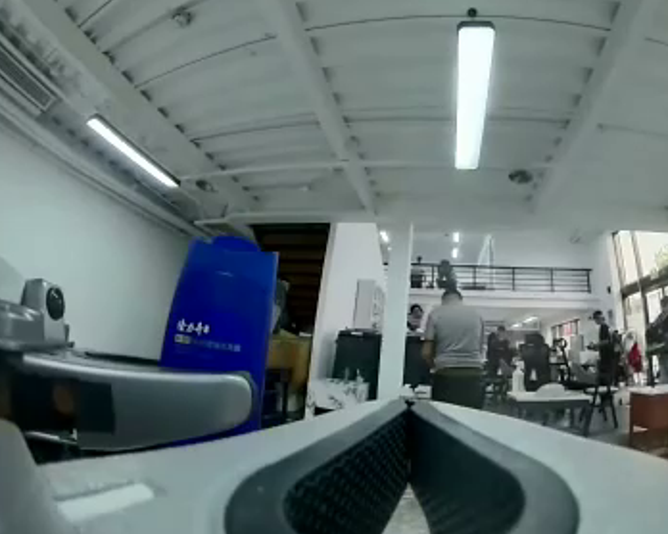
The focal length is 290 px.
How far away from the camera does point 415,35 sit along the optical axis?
135.9 cm

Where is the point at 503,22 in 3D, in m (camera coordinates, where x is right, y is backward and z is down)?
(0.835, -1.093, -1.355)

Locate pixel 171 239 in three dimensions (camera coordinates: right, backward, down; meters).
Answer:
(-2.522, -4.436, -0.408)

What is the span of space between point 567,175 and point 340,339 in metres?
2.851

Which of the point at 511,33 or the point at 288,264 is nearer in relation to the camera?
the point at 511,33

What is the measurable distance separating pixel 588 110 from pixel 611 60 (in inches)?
15.95

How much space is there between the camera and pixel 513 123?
1.771 metres

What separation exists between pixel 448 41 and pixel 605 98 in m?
1.062

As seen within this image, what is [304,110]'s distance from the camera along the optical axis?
219.7 cm

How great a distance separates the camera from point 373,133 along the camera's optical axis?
230.1cm

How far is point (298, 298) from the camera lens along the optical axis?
5.016m

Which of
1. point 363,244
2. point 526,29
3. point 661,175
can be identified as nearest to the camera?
point 526,29

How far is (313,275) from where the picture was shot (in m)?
4.580

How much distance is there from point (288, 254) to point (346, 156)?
2332mm

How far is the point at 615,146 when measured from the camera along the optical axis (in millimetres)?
1558

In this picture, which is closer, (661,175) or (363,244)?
(661,175)

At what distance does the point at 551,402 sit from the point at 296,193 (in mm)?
3531

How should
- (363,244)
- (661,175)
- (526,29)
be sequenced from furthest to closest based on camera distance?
(363,244), (661,175), (526,29)

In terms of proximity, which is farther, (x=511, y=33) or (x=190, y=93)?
(x=190, y=93)

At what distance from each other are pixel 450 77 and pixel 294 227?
9.646ft

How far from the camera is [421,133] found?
2.159m

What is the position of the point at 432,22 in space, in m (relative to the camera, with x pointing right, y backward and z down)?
(0.467, -1.244, -1.367)

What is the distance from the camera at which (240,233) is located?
4.487 metres
